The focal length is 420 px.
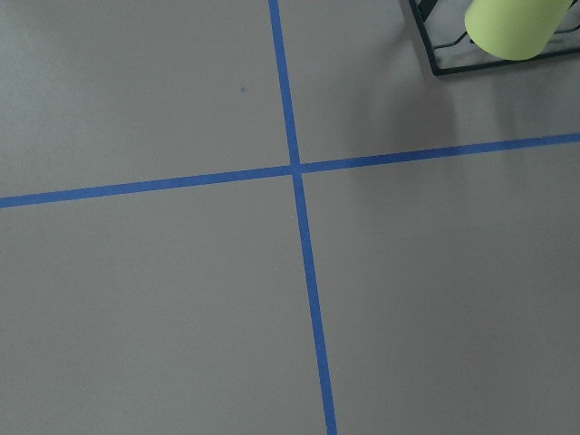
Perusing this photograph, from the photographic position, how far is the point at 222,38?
450 millimetres

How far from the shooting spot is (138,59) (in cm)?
44.3

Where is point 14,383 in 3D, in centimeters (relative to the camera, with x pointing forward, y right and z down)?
(39.8, -26.2, 15.6)

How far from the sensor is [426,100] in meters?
0.455

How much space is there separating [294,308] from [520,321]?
234mm

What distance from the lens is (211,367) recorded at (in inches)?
16.13

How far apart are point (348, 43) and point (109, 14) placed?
0.258 meters

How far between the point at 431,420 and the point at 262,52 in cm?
41.7

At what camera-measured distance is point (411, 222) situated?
43.8 centimetres

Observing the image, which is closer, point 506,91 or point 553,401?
point 553,401

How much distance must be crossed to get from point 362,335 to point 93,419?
270 millimetres

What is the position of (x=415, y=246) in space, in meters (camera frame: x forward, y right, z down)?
(0.435, 0.130, 0.028)

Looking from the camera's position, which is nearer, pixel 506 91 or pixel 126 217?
pixel 126 217

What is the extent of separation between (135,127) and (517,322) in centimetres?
44.2

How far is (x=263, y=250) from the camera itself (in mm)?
426

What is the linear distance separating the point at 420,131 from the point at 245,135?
188 millimetres

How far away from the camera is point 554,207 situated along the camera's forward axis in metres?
0.449

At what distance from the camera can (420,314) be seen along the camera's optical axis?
42.7 cm

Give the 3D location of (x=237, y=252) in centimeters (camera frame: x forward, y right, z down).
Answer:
(42.4, -5.3, 3.3)

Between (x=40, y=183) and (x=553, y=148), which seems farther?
(x=553, y=148)

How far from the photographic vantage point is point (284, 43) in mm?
454
